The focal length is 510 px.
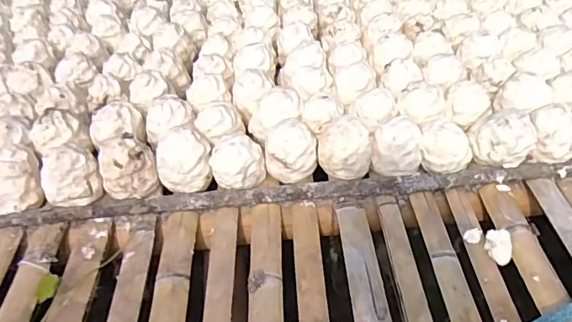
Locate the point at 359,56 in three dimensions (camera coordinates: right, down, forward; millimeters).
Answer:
(139, -198, 963)

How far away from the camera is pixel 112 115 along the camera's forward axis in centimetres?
82.4

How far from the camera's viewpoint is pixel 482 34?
97.5 centimetres

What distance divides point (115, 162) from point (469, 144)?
55.2cm

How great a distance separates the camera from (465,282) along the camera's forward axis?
2.182ft

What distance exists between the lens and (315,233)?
0.747m

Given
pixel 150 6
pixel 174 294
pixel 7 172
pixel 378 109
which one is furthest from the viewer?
pixel 150 6

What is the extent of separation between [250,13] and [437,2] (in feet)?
1.340

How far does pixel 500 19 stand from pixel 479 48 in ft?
0.418

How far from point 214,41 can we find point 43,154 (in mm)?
385

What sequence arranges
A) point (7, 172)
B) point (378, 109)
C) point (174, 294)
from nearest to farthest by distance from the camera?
1. point (174, 294)
2. point (7, 172)
3. point (378, 109)

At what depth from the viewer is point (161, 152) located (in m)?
0.781

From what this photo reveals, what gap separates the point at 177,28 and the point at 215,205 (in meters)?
0.428

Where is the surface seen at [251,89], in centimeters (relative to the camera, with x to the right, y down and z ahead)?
(-6.0, -12.5, 89.7)

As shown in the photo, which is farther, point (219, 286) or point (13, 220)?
point (13, 220)

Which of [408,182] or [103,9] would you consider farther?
[103,9]

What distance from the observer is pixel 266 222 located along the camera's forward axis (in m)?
0.754

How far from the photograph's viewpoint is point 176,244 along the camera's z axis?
733 mm

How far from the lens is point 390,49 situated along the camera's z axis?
3.199 ft

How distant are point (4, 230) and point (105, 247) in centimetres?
15.9

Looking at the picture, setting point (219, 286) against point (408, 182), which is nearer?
point (219, 286)

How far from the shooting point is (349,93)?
0.912m

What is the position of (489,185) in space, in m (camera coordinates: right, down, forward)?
(0.315, 0.038, 0.792)
